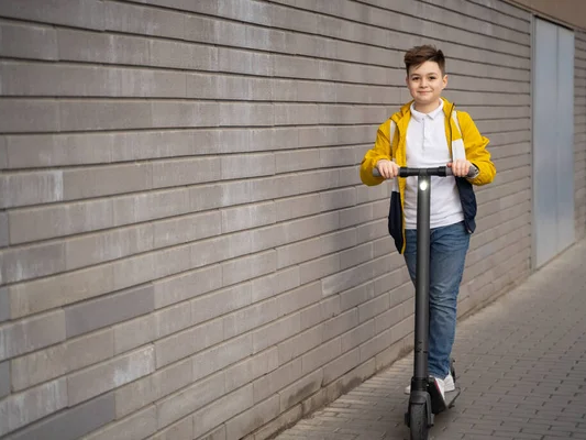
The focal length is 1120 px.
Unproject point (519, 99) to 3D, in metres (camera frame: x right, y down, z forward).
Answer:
(2.30, -1.22, 11.32)

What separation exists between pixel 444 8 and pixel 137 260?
16.2 feet

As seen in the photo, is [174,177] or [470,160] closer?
[174,177]

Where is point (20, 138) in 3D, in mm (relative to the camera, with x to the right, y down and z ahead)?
(-908, -273, 3719)

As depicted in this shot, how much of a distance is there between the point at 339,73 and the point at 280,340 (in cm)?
166

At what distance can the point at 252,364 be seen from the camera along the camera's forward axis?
5493 mm

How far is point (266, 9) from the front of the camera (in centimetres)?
556

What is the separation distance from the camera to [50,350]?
3.92 metres

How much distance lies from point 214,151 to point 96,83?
1020mm

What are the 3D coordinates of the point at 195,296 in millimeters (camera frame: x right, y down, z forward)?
(-433, 338, 4936)

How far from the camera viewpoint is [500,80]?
10.6 m

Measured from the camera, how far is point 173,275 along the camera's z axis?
474cm

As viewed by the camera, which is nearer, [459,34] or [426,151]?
[426,151]

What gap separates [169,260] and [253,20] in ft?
4.53

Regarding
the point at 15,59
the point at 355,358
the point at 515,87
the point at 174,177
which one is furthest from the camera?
the point at 515,87

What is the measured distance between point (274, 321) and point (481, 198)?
4.39 meters

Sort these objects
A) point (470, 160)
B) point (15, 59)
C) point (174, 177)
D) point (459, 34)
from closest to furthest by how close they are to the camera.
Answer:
1. point (15, 59)
2. point (174, 177)
3. point (470, 160)
4. point (459, 34)

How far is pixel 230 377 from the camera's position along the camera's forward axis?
5.27 metres

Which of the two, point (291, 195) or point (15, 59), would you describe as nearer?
point (15, 59)

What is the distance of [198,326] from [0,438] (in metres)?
1.42

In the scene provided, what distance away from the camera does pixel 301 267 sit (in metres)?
6.02

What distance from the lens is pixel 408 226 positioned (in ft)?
18.9

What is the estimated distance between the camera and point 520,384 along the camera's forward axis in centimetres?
679
